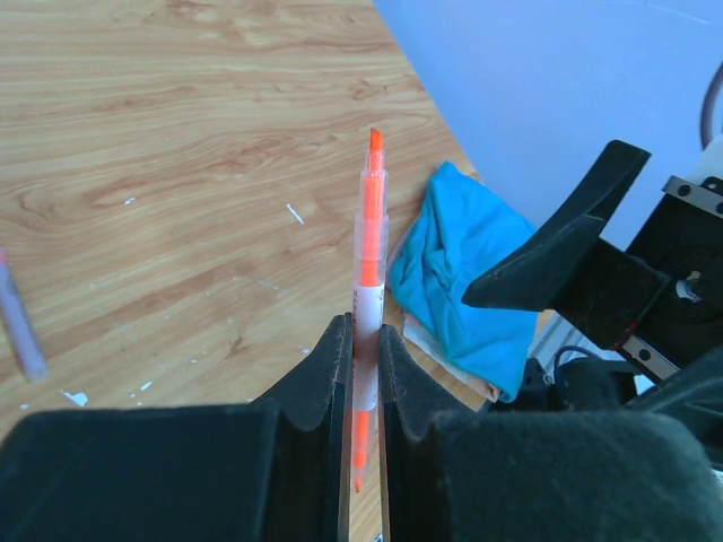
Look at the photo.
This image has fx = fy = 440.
Operator: Please tell me the depth of pixel <512, 367> as seen from the camera. Report lengths in metres. A rough figure will do. Answer in JSON.
Robot: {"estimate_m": 0.51}
Operator: How far apart, point to point, are pixel <478, 172> and pixel <616, 248>? Report lengths in metres. A rough figure will do. Answer in JSON.
Robot: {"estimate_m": 0.57}
Operator: Which has the larger depth value, pixel <318, 444> or pixel <616, 248>? Answer in JSON.
Robot: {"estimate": "pixel <616, 248>"}
Operator: For pixel <354, 169> and pixel <215, 178>, whose distance to the camera is larger? Answer in JSON.
Robot: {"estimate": "pixel <354, 169>"}
Operator: For this image, determine the depth of pixel <636, 20>. Report lengths in metres. A rough figure will do. Answer in JSON.
Robot: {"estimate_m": 0.57}
